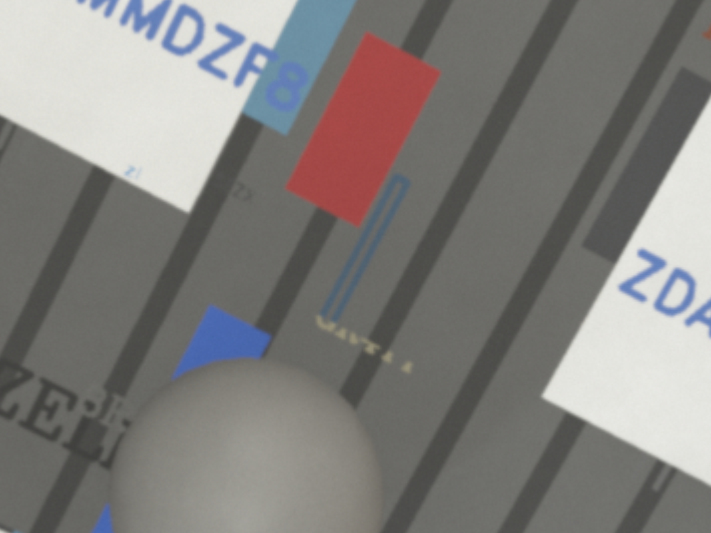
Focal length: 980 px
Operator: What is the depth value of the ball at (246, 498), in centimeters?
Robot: Approx. 20.2 centimeters.
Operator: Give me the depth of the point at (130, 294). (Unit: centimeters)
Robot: Approx. 26.2 centimeters.
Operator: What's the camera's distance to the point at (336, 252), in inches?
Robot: Approx. 10.5 inches.
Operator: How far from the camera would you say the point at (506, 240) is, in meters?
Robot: Approx. 0.270 meters.
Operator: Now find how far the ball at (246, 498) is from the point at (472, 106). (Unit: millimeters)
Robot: Approx. 124 millimeters.
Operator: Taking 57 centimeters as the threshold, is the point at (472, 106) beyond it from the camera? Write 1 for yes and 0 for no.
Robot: 0
